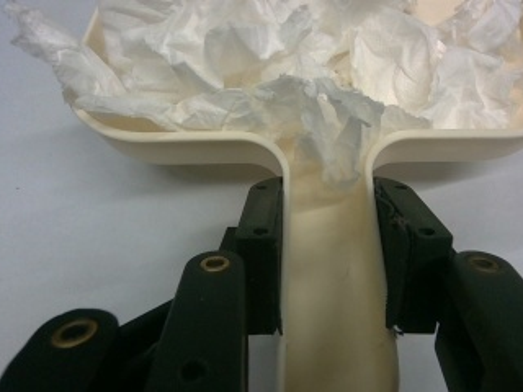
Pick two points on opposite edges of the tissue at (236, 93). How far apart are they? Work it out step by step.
Physical span ≈ 13.8 cm
Edge pixels: (64, 93), (510, 93)
Span in pixels = 510 - 64 = 446 px
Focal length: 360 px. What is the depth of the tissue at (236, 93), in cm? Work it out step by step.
Distance = focal length × physical span / span in pixels = 360 × 13.8 / 446 = 11.1 cm
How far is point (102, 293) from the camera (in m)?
0.128
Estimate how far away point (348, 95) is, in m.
0.097
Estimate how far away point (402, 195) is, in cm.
8.6
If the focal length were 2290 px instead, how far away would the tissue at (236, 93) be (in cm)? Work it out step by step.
Distance = focal length × physical span / span in pixels = 2290 × 13.8 / 446 = 70.9 cm
